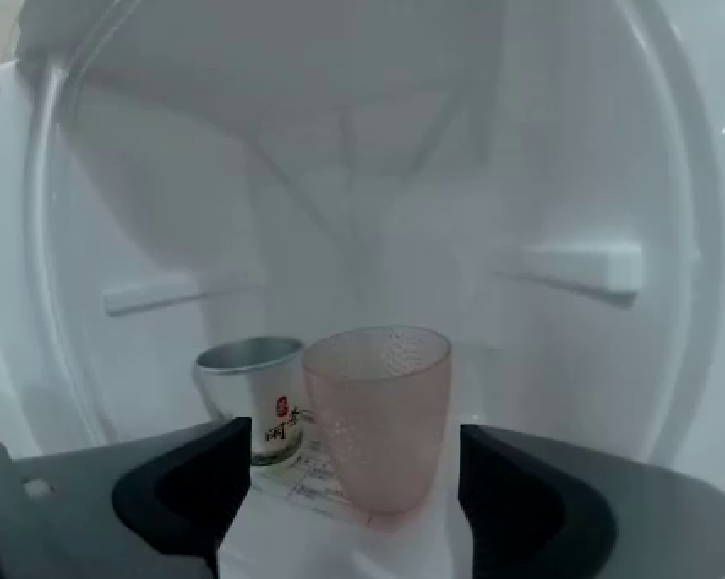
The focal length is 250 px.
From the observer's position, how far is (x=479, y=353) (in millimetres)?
199

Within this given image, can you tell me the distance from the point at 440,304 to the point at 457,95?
0.170 m

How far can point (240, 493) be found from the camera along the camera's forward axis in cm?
6.4

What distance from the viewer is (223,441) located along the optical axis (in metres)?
0.060

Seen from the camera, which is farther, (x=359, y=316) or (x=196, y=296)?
(x=359, y=316)

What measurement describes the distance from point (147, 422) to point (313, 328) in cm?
15.9

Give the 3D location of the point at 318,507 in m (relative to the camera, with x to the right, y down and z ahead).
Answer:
(-0.027, 0.136, 0.126)

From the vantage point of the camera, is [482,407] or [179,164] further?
[482,407]

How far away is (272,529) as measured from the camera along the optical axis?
0.111 meters

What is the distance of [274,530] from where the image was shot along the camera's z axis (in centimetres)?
11.0

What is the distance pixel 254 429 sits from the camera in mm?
150

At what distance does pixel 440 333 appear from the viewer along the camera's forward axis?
20.6 cm

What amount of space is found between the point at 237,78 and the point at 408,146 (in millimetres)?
152

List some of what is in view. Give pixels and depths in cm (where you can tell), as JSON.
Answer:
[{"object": "pink cup", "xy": [381, 416]}, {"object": "dispenser cupboard", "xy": [577, 134]}, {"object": "printed cup", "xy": [250, 385], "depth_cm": 14.5}]

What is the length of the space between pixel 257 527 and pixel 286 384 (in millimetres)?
95

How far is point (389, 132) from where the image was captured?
0.190 meters

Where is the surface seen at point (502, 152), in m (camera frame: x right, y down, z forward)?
(0.106, -0.105, 0.168)

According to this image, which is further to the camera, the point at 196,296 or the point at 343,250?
the point at 343,250
